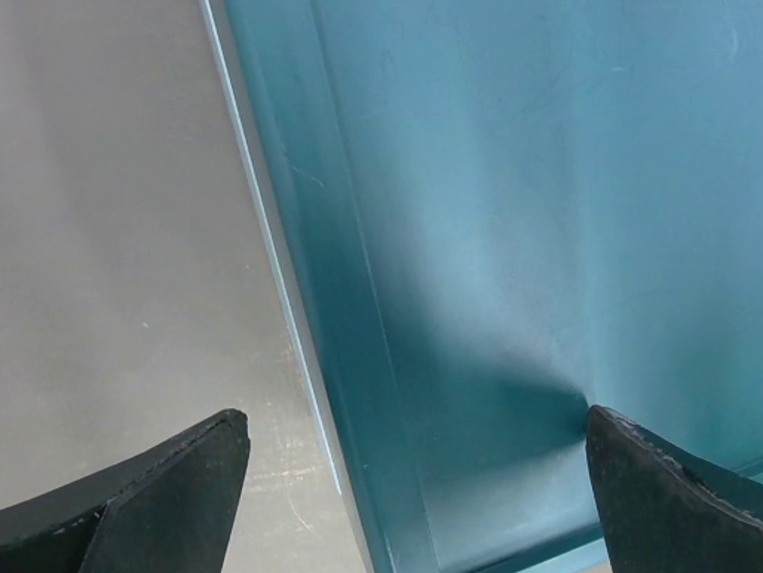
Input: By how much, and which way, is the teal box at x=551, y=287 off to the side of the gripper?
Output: 0.034 meters right
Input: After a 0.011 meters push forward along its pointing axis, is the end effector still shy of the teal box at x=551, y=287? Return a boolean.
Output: true
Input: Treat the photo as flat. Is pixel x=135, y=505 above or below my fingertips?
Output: below
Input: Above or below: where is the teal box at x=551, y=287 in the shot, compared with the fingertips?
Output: above
